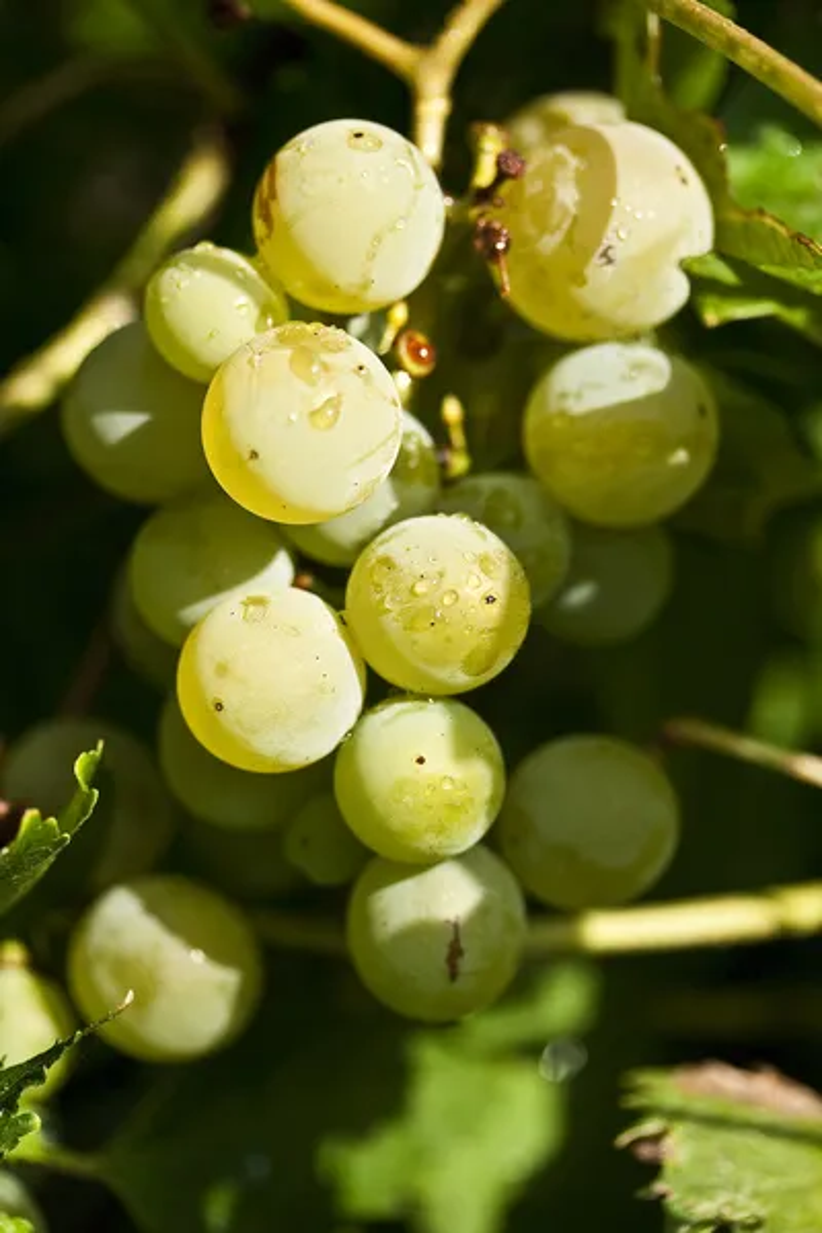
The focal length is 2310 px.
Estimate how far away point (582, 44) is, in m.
0.220
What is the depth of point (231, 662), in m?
0.165
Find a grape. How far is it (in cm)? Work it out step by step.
Pixel: (603, 231)
Endpoints: (551, 333), (656, 132)
Span in the image = sqrt((656 - 551)^2 + (333 - 132)^2) = 227 px
Actual span: about 1.7 cm
Depth = focal length * actual span / span in the image = 2310 * 1.7 / 227 = 17.3 cm
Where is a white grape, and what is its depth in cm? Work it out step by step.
Pixel: (301, 424)
Endpoints: (231, 496), (370, 352)
Span in the image = sqrt((370 - 231)^2 + (496 - 352)^2) = 200 px
Actual span: about 1.4 cm
Depth = focal length * actual span / span in the image = 2310 * 1.4 / 200 = 16.2 cm
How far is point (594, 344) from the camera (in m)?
0.180
